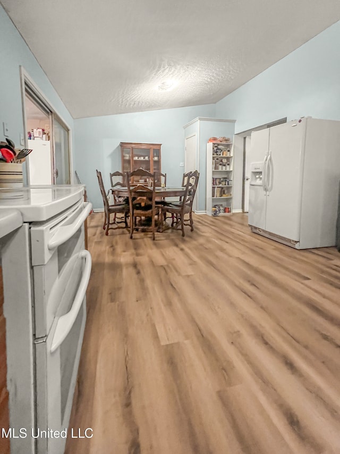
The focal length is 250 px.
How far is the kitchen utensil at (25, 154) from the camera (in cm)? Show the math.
Opposite edges: (16, 160), (30, 149)
True size ≈ 9.7 cm
Apparent size = √((30 − 16)² + (160 − 149)²) = 18 px
Depth = focal length × true size / apparent size = 250 × 9.7 / 18 = 134.7 cm
